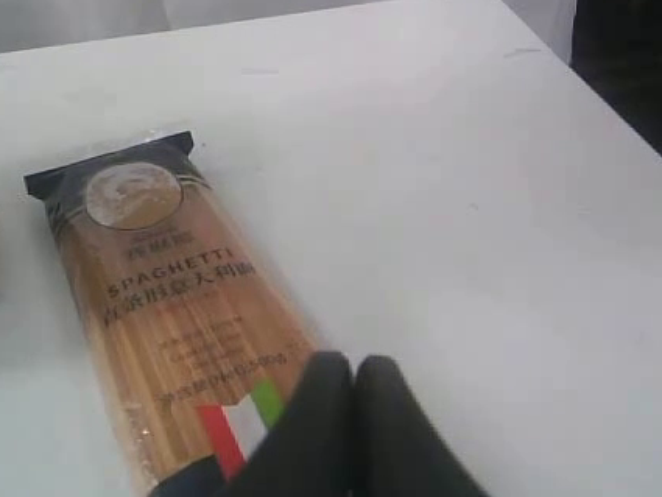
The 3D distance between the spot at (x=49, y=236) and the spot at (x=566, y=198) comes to 298 millimeters.
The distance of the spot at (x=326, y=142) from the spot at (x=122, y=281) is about 192 millimeters.
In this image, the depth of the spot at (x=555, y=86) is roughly 544 millimeters.
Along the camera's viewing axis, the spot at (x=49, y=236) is 450 millimeters out.
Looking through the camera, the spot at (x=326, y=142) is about 508 millimeters away.
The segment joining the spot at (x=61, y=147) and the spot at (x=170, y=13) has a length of 302 millimeters.
